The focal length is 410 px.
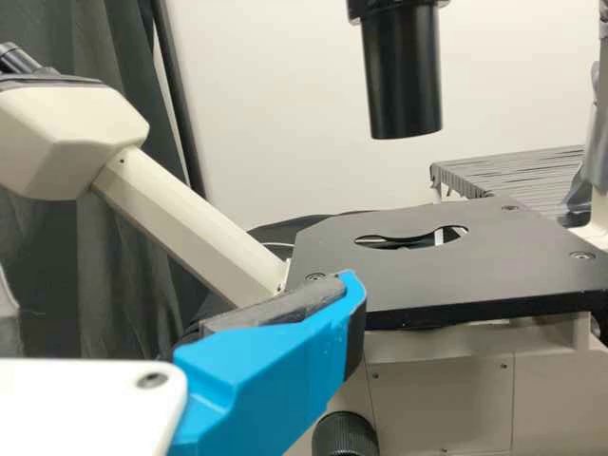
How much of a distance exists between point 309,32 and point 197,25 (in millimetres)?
262

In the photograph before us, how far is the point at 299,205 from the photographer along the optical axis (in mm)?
1058

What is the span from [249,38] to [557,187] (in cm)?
74.3

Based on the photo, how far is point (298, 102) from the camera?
983 millimetres

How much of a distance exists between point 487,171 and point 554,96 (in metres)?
0.43

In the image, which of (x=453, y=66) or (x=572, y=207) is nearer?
(x=572, y=207)

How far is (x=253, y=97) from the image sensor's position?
0.99 meters

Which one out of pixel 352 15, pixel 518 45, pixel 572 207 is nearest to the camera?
pixel 352 15

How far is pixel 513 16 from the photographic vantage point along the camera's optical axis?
2.876 feet

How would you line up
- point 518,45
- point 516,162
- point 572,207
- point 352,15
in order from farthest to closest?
point 518,45 > point 516,162 > point 572,207 > point 352,15

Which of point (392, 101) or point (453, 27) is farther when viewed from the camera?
point (453, 27)

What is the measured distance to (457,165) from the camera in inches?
28.02

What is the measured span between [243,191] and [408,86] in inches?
33.35

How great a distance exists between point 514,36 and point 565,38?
0.10 m

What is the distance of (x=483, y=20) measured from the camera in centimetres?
88.6

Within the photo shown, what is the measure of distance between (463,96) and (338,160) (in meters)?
0.31

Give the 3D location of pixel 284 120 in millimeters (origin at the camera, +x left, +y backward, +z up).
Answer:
(47, -999, 262)

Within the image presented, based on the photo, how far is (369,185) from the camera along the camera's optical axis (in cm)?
102.0

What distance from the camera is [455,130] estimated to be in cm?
95.6

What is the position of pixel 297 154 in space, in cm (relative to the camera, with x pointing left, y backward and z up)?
(1.6, -101.9, 18.3)

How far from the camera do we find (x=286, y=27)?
942 millimetres

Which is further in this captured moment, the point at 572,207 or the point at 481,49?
the point at 481,49

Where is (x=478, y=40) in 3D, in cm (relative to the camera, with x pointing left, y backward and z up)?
(-37.3, -89.7, 40.4)
